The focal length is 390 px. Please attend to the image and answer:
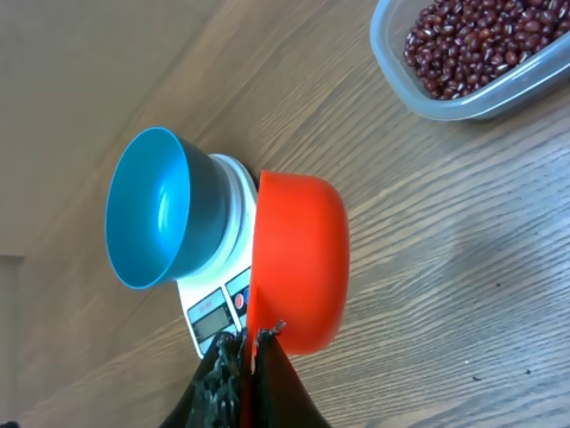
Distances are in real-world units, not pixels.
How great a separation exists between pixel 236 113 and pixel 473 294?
322 millimetres

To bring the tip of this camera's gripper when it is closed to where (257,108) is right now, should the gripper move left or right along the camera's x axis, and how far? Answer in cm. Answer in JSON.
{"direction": "left", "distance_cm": 2.6}

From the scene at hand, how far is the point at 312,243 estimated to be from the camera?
0.108 m

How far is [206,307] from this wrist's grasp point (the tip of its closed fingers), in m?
0.346

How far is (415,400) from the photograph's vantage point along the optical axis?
0.292m

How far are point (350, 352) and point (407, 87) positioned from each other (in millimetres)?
214

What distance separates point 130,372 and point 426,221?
46.6cm

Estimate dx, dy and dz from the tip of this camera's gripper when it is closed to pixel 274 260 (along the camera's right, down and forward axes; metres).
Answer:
(0.005, -0.022, 0.010)

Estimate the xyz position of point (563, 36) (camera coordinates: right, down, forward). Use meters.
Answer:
(0.140, -0.089, 0.203)

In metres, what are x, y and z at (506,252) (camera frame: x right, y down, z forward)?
(0.148, 0.026, 0.270)

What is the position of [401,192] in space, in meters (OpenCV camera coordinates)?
(0.094, -0.018, 0.322)

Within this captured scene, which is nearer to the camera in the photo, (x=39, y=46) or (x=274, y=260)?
(x=274, y=260)

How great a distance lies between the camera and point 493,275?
27.2 centimetres

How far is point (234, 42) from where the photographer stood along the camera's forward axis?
0.490m

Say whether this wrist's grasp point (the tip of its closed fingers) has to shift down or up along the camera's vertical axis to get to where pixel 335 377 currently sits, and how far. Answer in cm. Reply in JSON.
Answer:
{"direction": "down", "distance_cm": 10.6}

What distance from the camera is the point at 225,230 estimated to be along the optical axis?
391mm

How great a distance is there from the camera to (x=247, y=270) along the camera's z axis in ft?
1.280

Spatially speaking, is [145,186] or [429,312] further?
[145,186]

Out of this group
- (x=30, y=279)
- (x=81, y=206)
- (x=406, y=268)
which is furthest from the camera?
(x=30, y=279)

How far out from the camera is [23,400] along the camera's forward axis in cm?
79.9

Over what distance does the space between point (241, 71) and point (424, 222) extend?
0.967 ft

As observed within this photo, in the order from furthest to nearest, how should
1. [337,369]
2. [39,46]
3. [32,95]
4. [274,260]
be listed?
[32,95], [39,46], [337,369], [274,260]

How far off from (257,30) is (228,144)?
14.2 cm

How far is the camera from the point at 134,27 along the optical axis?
518 mm

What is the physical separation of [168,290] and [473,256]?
0.376m

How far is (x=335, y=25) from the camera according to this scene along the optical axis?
0.389 metres
